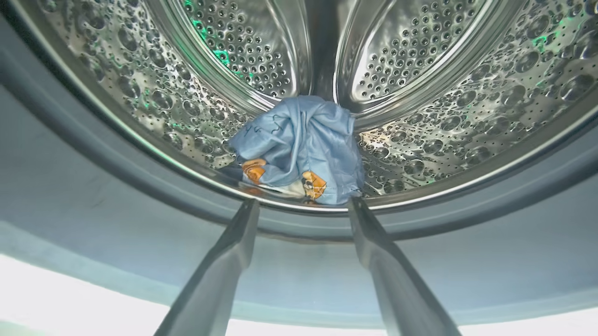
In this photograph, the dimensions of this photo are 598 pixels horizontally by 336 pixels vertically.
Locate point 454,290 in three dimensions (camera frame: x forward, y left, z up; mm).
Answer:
(126, -88, -72)

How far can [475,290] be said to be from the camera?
121mm

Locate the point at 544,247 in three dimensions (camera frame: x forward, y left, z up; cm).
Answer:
(11.4, -13.1, -4.5)

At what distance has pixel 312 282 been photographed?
15.3 centimetres

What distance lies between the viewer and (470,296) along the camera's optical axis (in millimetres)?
120

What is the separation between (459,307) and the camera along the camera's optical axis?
119 millimetres

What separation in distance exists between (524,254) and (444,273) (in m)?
0.043

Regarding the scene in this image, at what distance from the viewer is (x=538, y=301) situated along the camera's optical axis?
10.4 cm

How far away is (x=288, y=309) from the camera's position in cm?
14.1

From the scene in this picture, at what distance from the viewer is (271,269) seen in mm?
158

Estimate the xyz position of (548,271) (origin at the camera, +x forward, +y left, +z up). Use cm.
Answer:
(10.7, -12.6, -5.5)

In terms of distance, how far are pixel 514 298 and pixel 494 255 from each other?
0.078 ft

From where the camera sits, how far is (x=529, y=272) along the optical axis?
112 millimetres

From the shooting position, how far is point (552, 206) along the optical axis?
4.81 inches
